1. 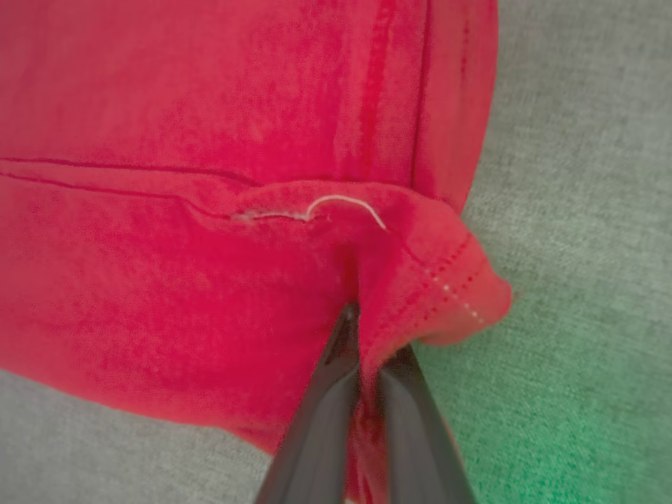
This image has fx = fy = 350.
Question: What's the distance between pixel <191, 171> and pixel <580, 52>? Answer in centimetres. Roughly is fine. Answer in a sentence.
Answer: From pixel <191, 171> to pixel <580, 52> it is 11 cm.

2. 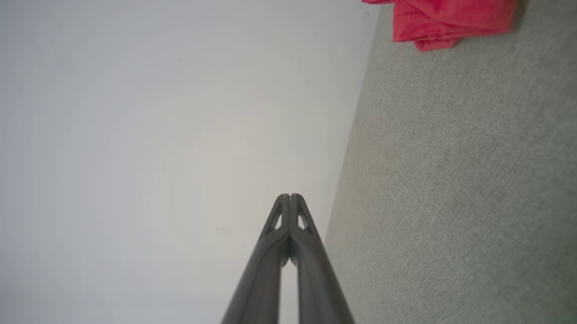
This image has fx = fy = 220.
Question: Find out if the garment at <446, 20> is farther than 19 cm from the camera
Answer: No.

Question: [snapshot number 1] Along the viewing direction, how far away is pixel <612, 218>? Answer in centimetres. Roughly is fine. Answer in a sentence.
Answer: Pixel <612, 218> has a depth from the camera of 7 cm.

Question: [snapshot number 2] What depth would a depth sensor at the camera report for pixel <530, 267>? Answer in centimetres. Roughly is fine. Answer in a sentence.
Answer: The depth at pixel <530, 267> is 11 cm.

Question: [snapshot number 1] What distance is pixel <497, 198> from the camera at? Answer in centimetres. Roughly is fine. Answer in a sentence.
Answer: The estimated depth of pixel <497, 198> from the camera is 8 cm.

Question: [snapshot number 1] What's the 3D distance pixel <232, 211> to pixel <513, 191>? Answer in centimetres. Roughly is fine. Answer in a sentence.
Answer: The distance of pixel <232, 211> from pixel <513, 191> is about 7 cm.

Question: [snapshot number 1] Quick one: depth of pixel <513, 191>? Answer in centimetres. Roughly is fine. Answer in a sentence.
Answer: From where the picture was taken, pixel <513, 191> is about 8 cm away.

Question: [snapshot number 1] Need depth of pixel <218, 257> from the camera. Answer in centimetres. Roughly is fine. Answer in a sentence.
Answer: The range from the camera to pixel <218, 257> is 10 cm.

